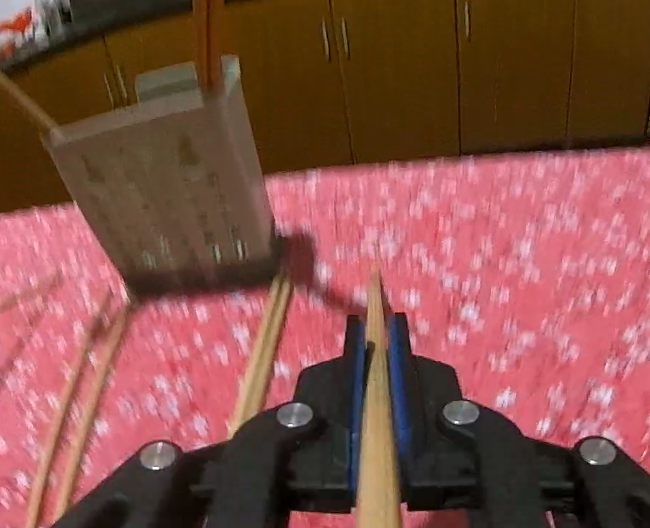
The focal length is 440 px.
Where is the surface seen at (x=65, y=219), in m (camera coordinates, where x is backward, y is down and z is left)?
(-0.446, -0.043, 0.300)

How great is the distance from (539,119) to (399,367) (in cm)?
158.4

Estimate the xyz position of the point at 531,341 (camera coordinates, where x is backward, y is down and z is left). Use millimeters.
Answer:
(-241, 48, -121)

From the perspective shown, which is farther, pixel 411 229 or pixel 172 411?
pixel 411 229

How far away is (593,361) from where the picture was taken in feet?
0.715

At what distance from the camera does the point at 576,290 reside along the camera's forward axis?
0.261 m

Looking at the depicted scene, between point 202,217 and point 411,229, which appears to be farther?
point 411,229

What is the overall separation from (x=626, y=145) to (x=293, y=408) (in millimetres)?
1906

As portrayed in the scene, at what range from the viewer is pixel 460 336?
0.255 meters

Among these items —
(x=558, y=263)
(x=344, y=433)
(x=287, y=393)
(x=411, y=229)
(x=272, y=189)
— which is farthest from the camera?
(x=272, y=189)

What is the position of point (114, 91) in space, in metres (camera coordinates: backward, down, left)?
(-1.335, -0.575, 0.749)

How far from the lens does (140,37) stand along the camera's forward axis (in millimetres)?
1214

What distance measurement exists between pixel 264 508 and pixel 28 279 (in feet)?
1.412

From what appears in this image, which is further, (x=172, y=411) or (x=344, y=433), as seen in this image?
(x=172, y=411)

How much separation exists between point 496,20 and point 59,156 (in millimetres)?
1350

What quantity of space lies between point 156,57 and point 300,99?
51.1 centimetres

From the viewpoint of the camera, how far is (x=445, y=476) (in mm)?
69

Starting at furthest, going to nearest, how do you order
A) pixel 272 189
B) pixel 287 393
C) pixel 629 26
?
pixel 629 26 → pixel 272 189 → pixel 287 393

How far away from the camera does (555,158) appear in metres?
0.382

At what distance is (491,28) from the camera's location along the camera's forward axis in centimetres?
118.3

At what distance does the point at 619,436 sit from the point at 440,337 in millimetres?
121

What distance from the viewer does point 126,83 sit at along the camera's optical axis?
1.315 metres

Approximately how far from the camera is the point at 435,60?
1268mm
